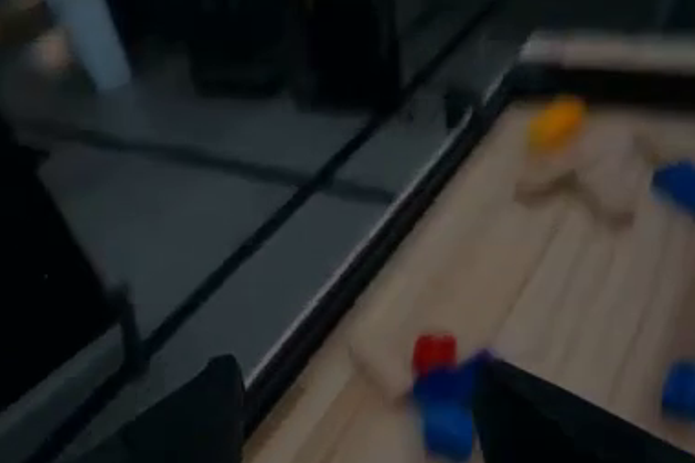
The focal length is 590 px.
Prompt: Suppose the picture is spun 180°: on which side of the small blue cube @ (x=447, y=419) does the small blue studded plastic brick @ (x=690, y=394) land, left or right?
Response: left

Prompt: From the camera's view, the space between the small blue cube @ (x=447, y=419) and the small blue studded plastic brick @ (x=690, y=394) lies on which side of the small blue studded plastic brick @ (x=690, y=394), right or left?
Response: left

